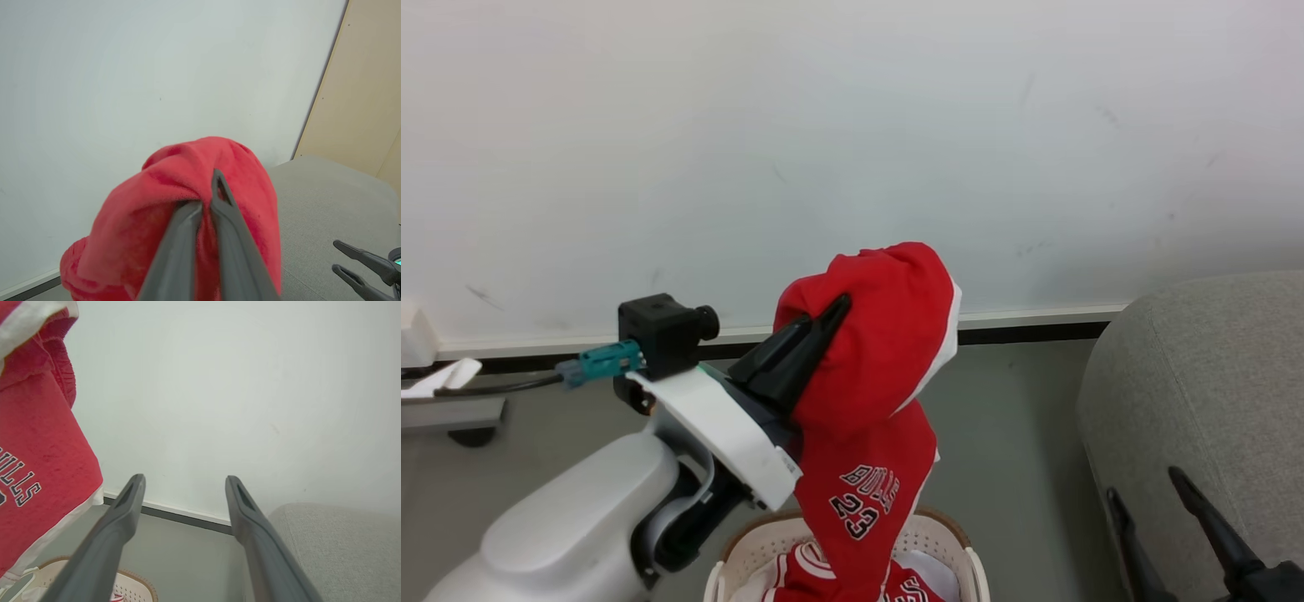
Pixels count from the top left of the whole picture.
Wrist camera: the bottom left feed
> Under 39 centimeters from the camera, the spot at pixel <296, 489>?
No.
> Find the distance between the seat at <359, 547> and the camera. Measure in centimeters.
31.7 centimeters.
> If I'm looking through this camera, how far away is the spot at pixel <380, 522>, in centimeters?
37.5 centimeters.
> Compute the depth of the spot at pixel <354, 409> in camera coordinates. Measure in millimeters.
591 millimeters.
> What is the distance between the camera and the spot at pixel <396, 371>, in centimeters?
54.4 centimeters.
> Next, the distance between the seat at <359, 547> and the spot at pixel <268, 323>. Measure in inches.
21.7 inches.
